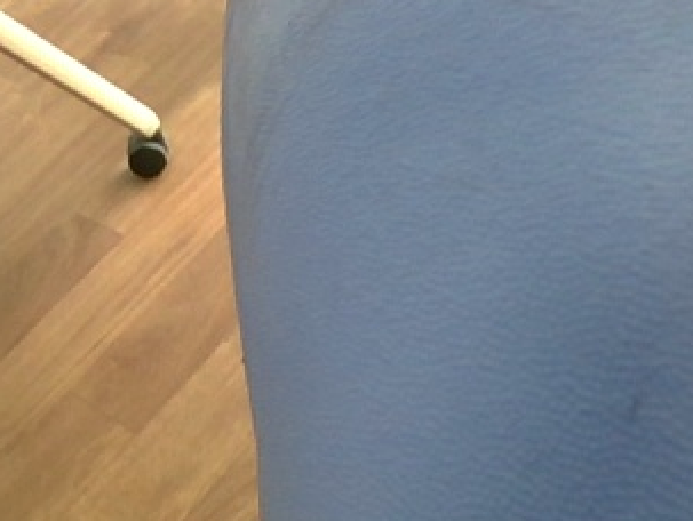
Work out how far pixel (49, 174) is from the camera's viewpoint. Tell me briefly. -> Along the camera's viewing axis, pixel (49, 174) is 113.4 cm out.
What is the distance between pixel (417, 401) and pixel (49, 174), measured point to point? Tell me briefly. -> As the crow flies, pixel (417, 401) to pixel (49, 174) is 113.8 cm.
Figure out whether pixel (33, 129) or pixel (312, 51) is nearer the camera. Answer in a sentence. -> Of pixel (312, 51) and pixel (33, 129), the one in front from the camera's view is pixel (312, 51).
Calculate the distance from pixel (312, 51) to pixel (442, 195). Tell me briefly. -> The distance from pixel (312, 51) to pixel (442, 195) is 1.8 cm.
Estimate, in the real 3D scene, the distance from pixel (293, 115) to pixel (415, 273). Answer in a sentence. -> A straight line from pixel (293, 115) to pixel (415, 273) would be 1.7 cm long.
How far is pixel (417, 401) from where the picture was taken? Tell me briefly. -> The depth at pixel (417, 401) is 6.7 cm.
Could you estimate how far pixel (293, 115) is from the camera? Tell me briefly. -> The range from the camera to pixel (293, 115) is 7.5 cm.
